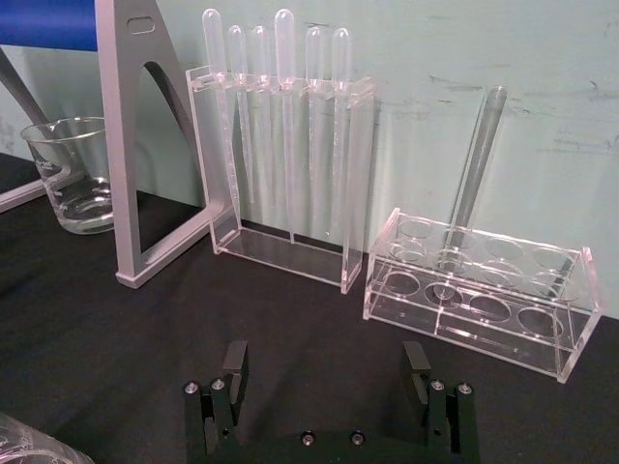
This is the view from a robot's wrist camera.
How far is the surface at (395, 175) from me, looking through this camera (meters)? approximately 0.36 m
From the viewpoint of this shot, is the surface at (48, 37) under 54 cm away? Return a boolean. true
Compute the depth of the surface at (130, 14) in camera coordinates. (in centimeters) approximately 30 cm
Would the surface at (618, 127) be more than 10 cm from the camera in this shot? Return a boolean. true
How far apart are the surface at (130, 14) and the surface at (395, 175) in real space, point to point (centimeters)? approximately 26 cm
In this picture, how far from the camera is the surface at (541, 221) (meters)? approximately 0.32 m
